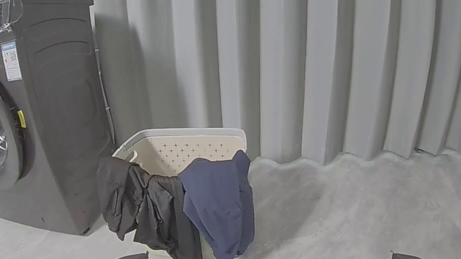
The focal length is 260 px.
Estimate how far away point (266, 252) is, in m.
0.783
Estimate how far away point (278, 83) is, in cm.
113.8
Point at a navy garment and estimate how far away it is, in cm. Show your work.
Location: (219, 197)
Endpoints: (186, 214), (252, 203)
Apparent size = √((252 - 186)² + (214 - 203)²) = 67 px
Actual size ≈ 16.2 cm
Distance = focal length × actual size / apparent size = 260 × 16.2 / 67 = 62.9 cm
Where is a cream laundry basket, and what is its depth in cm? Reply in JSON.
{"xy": [162, 152], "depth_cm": 86.9}
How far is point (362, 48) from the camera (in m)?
1.120
